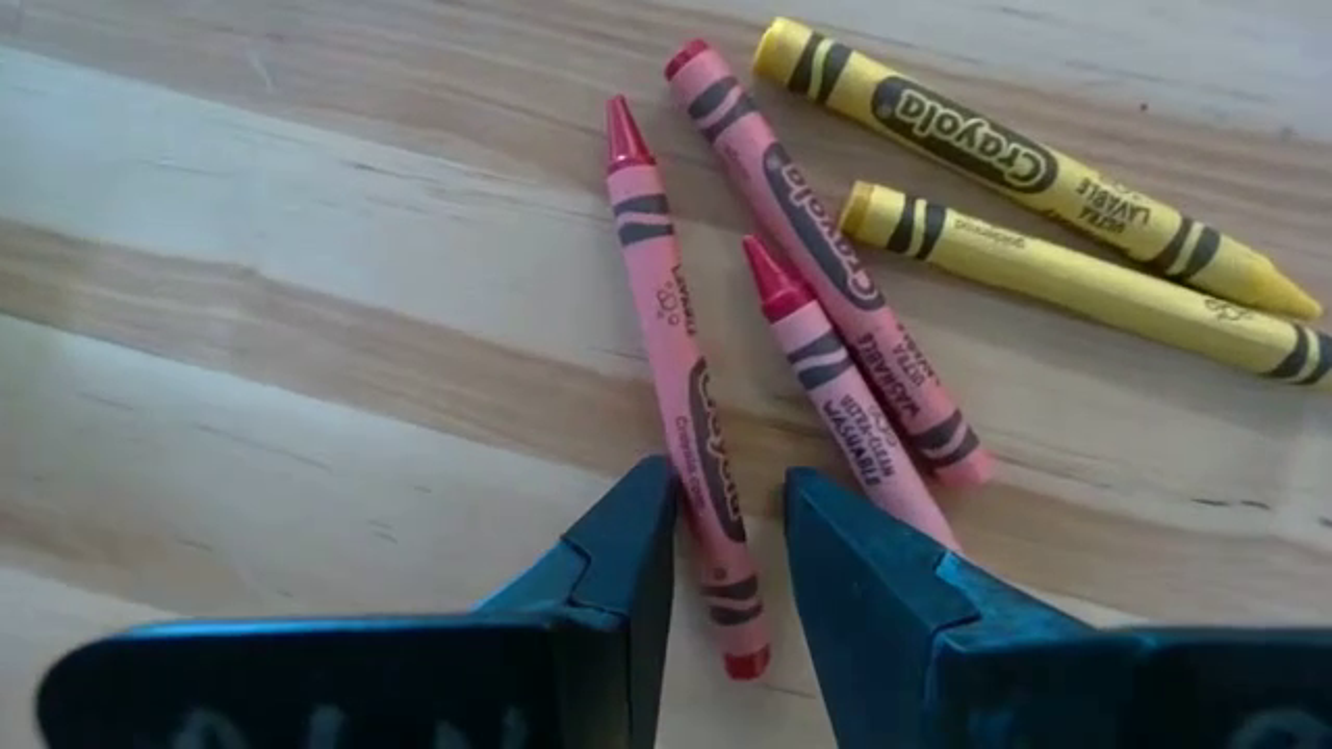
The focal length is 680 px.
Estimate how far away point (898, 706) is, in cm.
6.7
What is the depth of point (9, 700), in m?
0.106
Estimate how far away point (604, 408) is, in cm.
9.9
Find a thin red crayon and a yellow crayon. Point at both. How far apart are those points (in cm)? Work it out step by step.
Thin red crayon: pixel (639, 209), depth ≈ 9.4 cm
Yellow crayon: pixel (812, 63), depth ≈ 8.9 cm
Gap in the image plane ≈ 3.0 cm
Depth gap = 9.4 - 8.9 = 0.5 cm
Total distance = sqrt(gap in the image plane^2 + depth gap^2) = sqrt(3.0^2 + 0.5^2) = 3.0 cm
